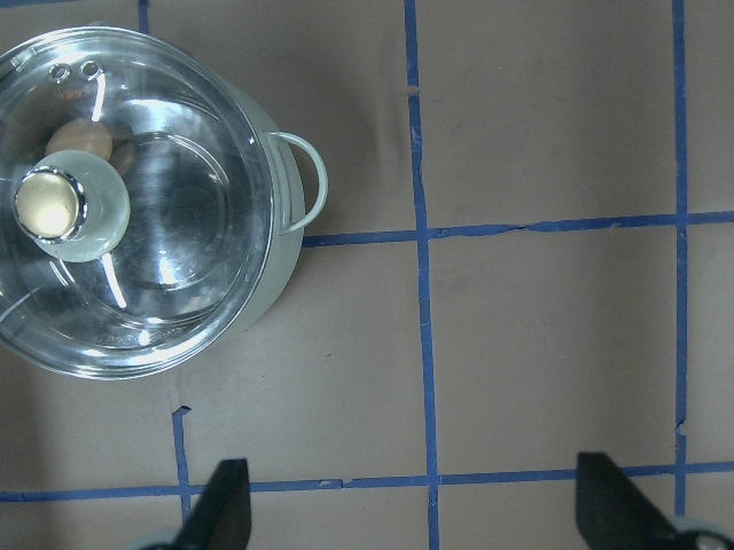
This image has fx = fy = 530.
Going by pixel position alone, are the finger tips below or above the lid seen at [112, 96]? Below.
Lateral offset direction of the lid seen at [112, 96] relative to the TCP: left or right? Left.
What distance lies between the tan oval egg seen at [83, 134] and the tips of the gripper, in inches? 15.8 in.
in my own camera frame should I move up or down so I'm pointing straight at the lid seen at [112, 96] Up.
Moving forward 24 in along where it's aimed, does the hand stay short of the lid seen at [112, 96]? No.
